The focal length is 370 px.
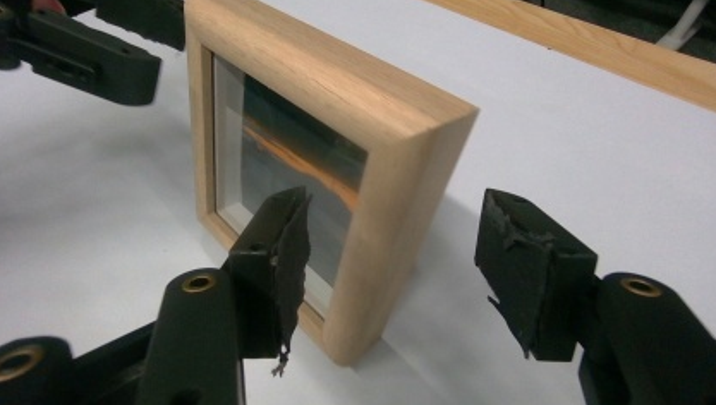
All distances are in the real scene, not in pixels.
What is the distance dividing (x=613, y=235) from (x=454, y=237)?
8.7 centimetres

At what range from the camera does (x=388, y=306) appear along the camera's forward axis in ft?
0.517

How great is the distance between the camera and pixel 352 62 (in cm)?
11.5

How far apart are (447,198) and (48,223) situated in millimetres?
248

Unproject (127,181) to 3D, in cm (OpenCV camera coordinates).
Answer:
(-15.5, -1.4, 24.9)

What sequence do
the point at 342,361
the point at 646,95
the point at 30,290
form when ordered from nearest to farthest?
the point at 342,361, the point at 30,290, the point at 646,95

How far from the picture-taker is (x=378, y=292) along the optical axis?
0.134 m

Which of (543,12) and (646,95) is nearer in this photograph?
(646,95)

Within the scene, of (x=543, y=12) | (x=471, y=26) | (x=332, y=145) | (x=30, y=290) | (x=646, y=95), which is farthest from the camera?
(x=543, y=12)

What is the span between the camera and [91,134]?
10.97 inches

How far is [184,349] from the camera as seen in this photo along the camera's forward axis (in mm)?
54

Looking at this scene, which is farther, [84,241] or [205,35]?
[84,241]

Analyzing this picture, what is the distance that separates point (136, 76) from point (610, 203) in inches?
9.73

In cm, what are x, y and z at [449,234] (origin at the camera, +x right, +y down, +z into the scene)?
(5.1, 1.8, 21.1)

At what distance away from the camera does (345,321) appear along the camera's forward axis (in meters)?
0.146

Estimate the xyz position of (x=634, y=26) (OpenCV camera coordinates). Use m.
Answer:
(1.023, -0.652, 1.370)

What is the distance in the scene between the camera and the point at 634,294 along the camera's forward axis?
65 millimetres

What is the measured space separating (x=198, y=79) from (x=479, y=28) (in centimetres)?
27.0

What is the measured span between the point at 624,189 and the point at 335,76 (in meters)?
0.202

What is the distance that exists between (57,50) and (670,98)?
1.166 feet

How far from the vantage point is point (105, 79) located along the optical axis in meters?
0.139

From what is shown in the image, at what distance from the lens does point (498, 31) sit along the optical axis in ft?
1.069

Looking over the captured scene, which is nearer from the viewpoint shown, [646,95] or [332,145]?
[332,145]
